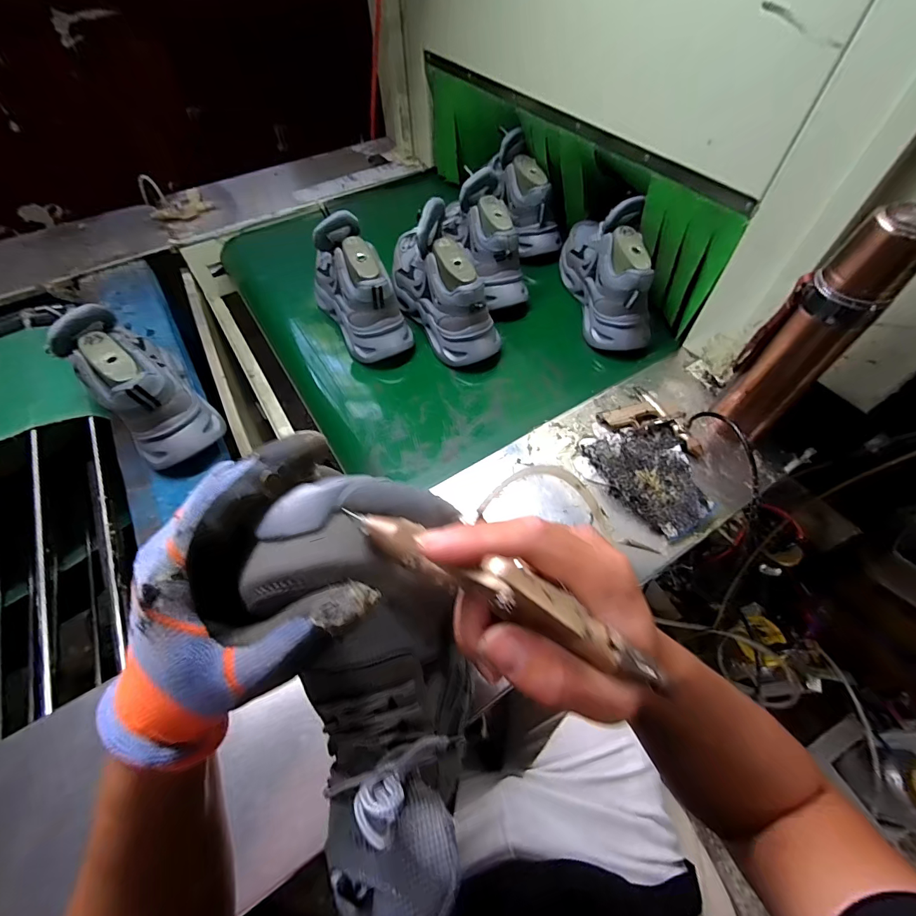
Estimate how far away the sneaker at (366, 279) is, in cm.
68.1
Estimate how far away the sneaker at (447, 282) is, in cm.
66.1
